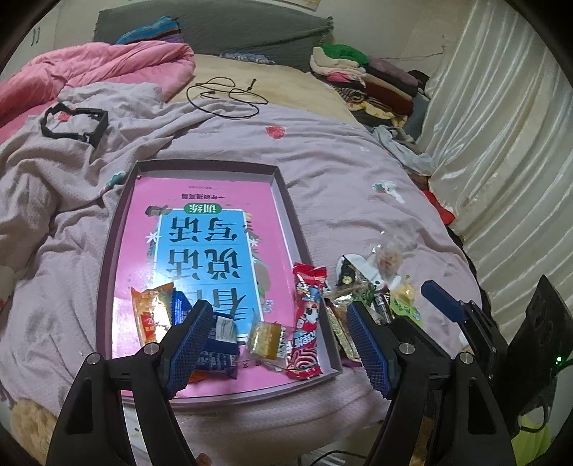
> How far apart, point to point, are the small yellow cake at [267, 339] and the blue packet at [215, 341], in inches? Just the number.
1.9
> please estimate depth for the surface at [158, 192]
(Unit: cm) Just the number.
26.8
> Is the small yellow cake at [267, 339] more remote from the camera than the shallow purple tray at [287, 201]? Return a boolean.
False
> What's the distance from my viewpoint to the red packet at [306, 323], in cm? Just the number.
19.7
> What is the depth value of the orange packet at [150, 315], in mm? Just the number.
166
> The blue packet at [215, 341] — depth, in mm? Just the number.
164
